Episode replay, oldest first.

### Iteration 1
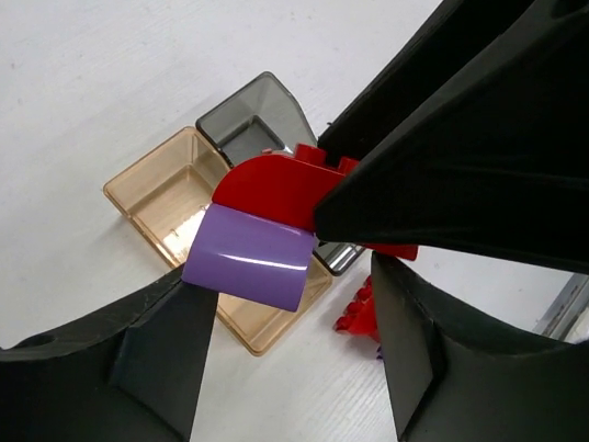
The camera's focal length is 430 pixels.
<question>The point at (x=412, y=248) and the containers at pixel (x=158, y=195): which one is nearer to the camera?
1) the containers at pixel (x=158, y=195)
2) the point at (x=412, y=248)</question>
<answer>2</answer>
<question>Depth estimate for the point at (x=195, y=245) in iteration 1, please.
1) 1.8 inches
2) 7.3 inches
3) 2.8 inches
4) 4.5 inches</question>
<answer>4</answer>

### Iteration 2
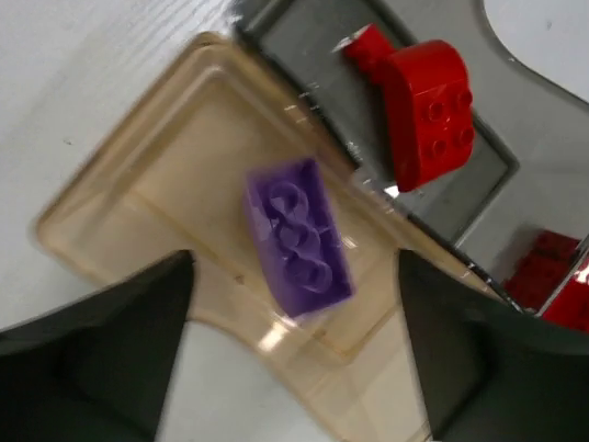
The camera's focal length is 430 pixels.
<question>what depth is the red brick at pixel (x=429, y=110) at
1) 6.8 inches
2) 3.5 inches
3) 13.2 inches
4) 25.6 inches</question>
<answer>1</answer>
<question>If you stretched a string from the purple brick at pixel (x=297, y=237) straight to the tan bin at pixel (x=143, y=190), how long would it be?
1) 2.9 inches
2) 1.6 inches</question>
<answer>1</answer>

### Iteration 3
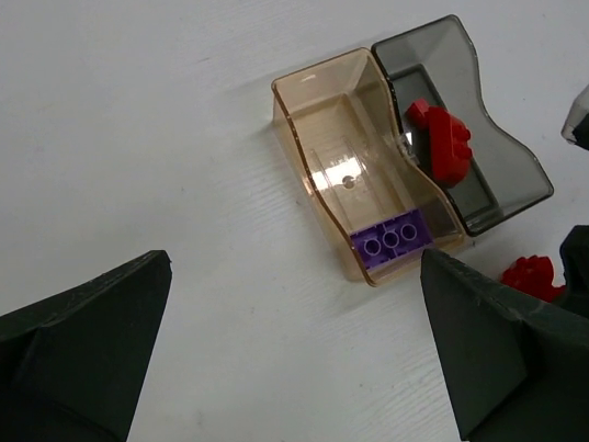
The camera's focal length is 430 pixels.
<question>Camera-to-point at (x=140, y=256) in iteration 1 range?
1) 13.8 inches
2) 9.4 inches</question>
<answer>1</answer>
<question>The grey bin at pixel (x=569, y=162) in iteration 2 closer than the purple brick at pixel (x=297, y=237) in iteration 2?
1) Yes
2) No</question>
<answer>2</answer>
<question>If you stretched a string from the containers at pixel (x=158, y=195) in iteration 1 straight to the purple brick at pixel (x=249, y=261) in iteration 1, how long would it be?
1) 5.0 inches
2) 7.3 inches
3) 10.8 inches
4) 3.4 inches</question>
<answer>3</answer>
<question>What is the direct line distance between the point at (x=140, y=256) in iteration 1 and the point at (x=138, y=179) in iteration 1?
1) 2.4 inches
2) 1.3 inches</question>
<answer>1</answer>
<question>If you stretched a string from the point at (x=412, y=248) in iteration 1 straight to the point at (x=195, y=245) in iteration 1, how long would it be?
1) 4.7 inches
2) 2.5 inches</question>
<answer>2</answer>
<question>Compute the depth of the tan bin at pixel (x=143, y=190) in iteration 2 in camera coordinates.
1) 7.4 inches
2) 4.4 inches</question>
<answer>1</answer>
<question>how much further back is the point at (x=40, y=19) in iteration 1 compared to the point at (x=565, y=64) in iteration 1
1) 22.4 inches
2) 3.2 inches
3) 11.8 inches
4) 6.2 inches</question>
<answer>3</answer>
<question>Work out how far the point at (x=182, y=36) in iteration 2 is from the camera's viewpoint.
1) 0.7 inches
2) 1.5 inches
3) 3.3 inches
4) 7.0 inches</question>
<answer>4</answer>
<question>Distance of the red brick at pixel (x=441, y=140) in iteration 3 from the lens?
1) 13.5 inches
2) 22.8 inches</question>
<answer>1</answer>
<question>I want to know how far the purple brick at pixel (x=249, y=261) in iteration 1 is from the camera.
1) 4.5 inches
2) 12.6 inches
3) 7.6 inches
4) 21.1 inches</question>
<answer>1</answer>
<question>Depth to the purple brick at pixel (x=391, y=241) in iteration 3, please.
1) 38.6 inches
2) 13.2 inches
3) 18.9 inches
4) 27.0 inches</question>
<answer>2</answer>
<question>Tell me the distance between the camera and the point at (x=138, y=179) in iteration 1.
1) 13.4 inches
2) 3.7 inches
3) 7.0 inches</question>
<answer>1</answer>
